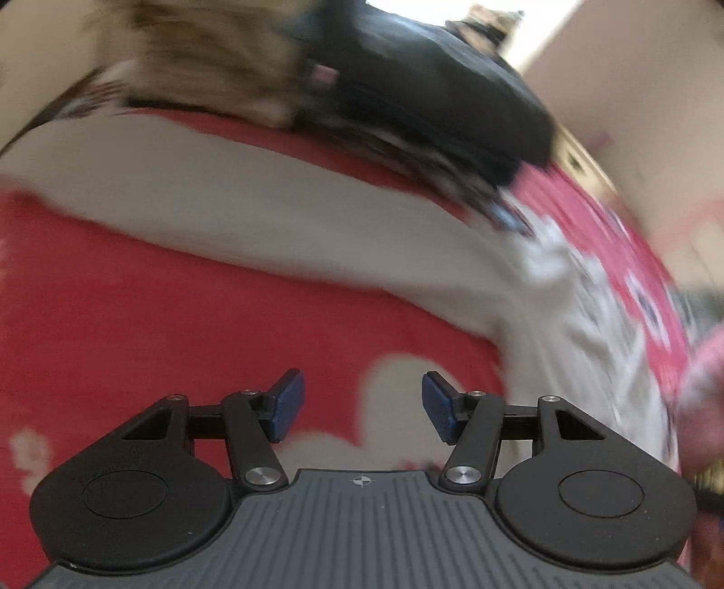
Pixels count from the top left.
greater camera distance (the red bedspread near (x=158, y=326), the white shirt near (x=280, y=227)) ... The white shirt
depth diff the spot at (x=627, y=384) - the spot at (x=138, y=359) ... 19.7 centimeters
the spot at (x=503, y=311) range from camera ... 27.8 centimeters
the white shirt near (x=280, y=227) to the spot at (x=138, y=359) straight line ... 13.0 centimeters
real distance the red bedspread near (x=158, y=326) to the spot at (x=391, y=182) ... 27.4 centimeters
the spot at (x=216, y=26) distance to camera ... 20.5 centimeters
